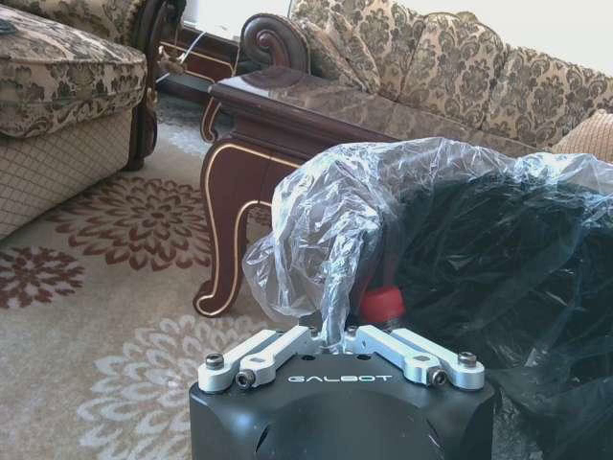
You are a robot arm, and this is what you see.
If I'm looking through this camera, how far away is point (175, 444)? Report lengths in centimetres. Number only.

59.5

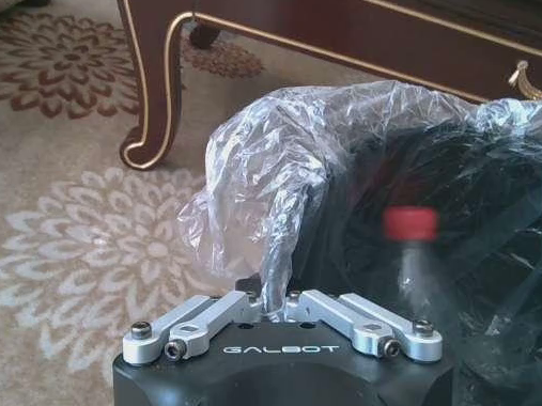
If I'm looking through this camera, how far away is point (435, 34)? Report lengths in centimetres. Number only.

61.6

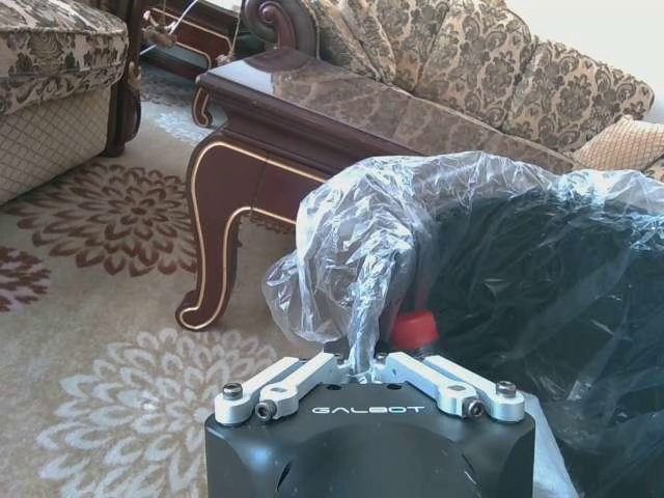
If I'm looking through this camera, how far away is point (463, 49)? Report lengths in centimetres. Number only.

208.8

